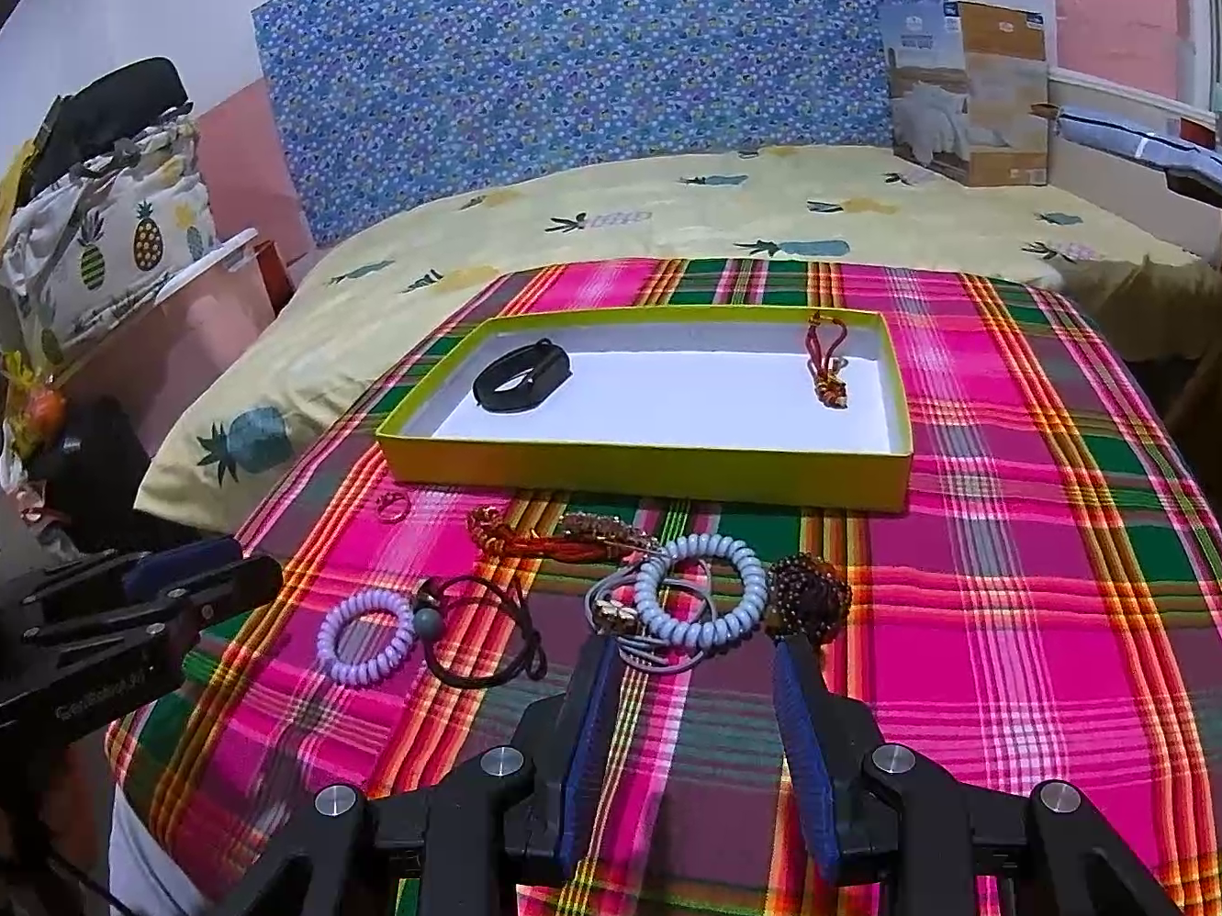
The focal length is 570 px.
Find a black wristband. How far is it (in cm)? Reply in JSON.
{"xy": [545, 365], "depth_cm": 34.0}
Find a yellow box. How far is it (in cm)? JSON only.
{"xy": [688, 402], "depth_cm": 32.4}
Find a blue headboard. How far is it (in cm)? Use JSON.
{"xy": [520, 46], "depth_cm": 102.2}
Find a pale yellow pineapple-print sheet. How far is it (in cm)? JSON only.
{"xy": [397, 278], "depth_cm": 85.1}
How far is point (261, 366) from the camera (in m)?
0.639
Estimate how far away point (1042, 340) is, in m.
0.357
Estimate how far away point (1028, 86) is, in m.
0.933
